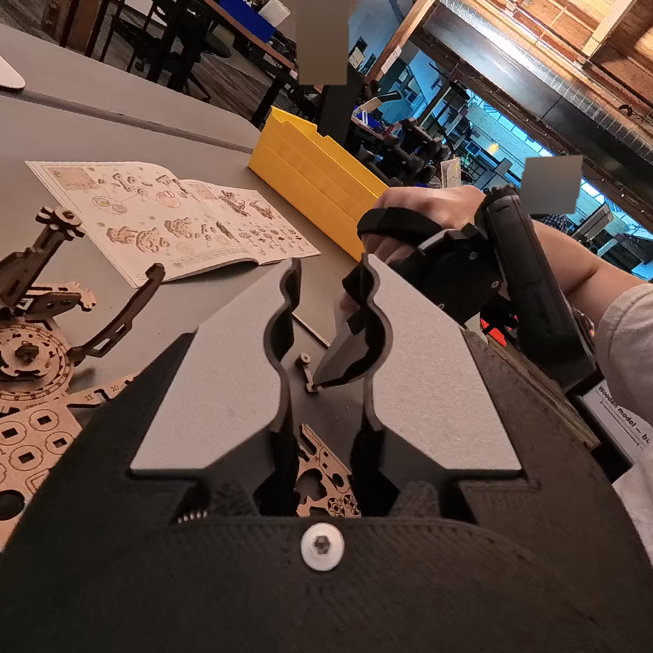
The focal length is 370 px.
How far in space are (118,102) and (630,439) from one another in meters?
0.99

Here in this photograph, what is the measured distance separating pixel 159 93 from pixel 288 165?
0.26 m

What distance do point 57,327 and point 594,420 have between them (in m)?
0.89

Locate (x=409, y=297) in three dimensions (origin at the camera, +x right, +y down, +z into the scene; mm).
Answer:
(24, -10, 106)

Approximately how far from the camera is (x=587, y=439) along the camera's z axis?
3120 millimetres

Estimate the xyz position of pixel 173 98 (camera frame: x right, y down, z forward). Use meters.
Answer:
(-0.265, -0.402, 0.606)

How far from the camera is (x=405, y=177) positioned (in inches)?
50.41

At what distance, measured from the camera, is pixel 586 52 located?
420.4cm

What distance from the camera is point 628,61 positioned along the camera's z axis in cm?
422.1

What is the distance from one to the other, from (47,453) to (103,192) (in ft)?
0.77

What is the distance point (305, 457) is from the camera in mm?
248

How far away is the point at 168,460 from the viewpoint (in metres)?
0.07

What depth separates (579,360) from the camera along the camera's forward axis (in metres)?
0.18

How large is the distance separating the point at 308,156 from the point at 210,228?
0.28 m

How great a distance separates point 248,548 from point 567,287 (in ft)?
1.58

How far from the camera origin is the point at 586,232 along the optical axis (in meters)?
1.61

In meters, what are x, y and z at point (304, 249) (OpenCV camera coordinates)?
(-0.029, -0.112, 0.498)

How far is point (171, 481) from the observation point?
66mm
